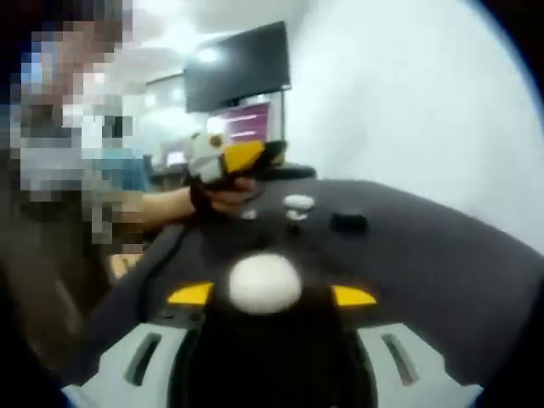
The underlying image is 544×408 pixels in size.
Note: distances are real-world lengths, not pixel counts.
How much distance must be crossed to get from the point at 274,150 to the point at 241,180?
0.317 feet

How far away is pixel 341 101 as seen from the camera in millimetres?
882

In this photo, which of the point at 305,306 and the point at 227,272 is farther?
the point at 227,272

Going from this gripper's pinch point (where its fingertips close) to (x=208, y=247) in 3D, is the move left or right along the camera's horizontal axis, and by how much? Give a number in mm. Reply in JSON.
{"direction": "left", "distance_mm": 92}

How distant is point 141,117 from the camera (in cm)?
219.5

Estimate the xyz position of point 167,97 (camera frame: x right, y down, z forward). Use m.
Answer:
(-1.776, -1.821, 2.236)

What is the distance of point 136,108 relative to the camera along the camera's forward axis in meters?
2.13

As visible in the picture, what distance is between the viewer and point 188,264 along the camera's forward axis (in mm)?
172

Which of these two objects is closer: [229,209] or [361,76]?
[229,209]

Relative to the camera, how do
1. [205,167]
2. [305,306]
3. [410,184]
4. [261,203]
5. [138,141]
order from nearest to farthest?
[305,306] < [205,167] < [261,203] < [410,184] < [138,141]

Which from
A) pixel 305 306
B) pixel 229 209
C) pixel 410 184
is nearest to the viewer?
pixel 305 306

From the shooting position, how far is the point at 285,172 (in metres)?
1.41

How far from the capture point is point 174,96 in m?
2.26

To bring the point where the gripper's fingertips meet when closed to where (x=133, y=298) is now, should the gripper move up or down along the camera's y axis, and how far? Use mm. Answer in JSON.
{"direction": "down", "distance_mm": 28}

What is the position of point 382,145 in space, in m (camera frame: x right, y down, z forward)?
(0.471, -0.256, 0.637)

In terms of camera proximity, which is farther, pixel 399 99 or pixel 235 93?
pixel 235 93

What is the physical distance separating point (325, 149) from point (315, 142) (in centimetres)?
18.0

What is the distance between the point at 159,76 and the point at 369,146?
3.46 meters

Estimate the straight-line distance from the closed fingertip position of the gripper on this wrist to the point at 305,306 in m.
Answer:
0.04

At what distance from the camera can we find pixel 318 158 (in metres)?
1.33

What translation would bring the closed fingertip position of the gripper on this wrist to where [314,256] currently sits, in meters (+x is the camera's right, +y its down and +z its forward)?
(0.034, 0.001, 0.061)

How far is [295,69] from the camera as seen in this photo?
4.911 ft

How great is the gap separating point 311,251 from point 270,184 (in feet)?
1.64

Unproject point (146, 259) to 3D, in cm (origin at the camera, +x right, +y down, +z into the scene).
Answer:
(-15.4, 6.6, 17.1)

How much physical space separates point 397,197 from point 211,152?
512 millimetres

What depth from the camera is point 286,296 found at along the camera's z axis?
0.07 m

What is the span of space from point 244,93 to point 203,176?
2.145ft
